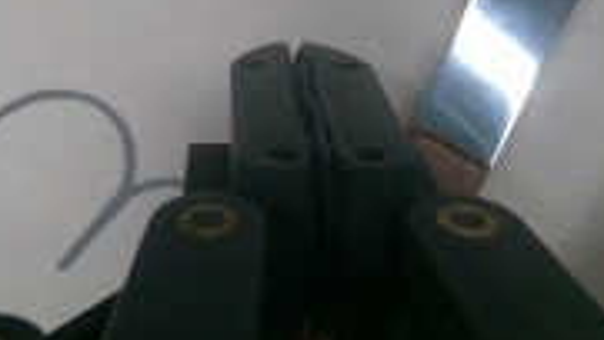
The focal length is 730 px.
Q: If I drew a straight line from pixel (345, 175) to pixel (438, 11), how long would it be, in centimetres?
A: I get 4.9 centimetres.
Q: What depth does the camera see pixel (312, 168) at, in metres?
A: The camera is 0.080 metres from pixel (312, 168).
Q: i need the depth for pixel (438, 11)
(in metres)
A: The depth is 0.114 metres.
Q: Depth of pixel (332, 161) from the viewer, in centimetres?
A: Maybe 8.0 centimetres.
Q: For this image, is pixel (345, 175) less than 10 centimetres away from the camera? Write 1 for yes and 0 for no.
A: 1
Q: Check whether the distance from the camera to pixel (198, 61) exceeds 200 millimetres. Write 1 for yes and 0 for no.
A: 0
